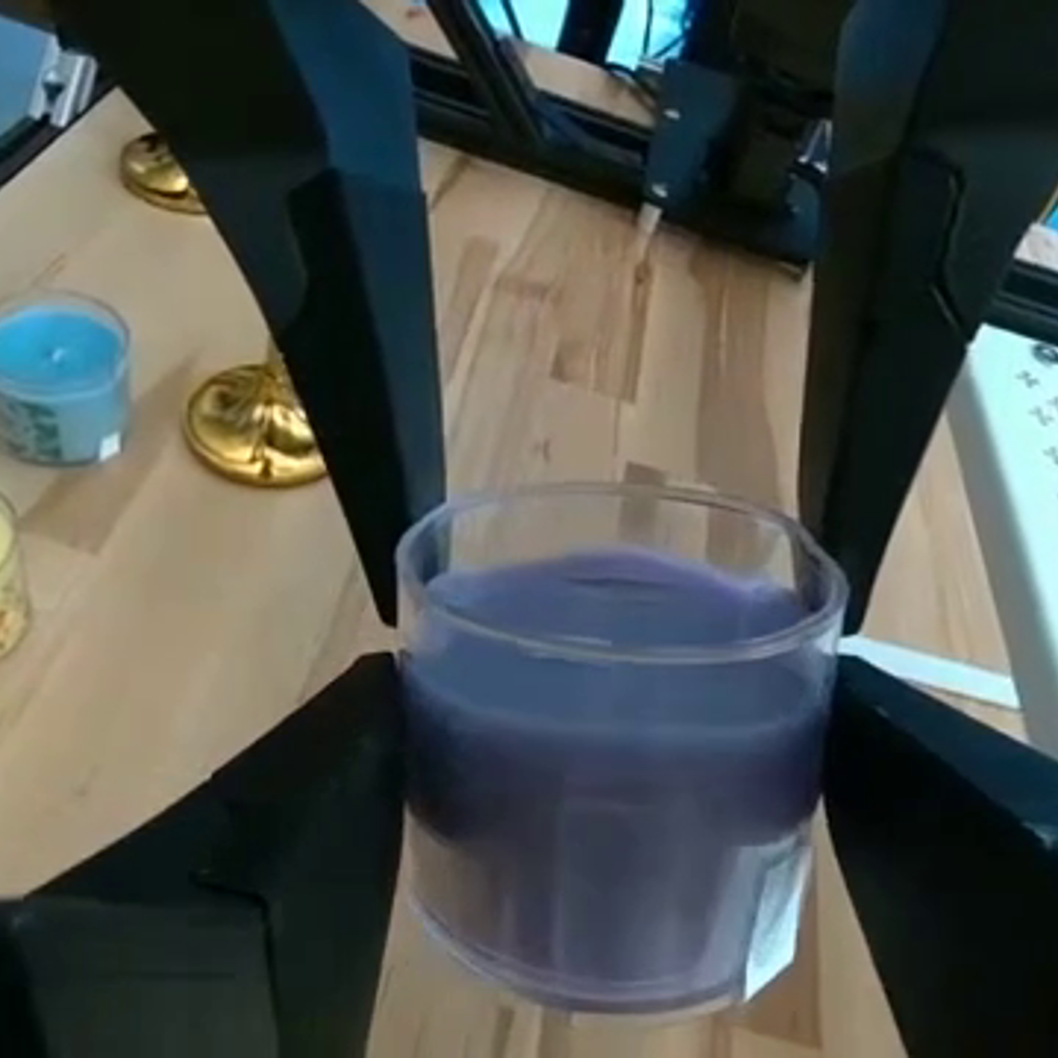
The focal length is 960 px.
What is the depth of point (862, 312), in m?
0.10
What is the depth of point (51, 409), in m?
0.33
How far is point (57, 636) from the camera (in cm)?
31.1
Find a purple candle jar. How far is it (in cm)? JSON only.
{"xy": [618, 606], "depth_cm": 10.9}
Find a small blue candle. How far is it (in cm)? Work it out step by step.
Pixel: (51, 336)
Endpoints: (51, 295), (51, 462)
Size in the image = 462 - 295 = 167 px
Actual size: about 6.4 cm
Distance = focal length * actual size / size in the image = 960 * 6.4 / 167 = 36.8 cm
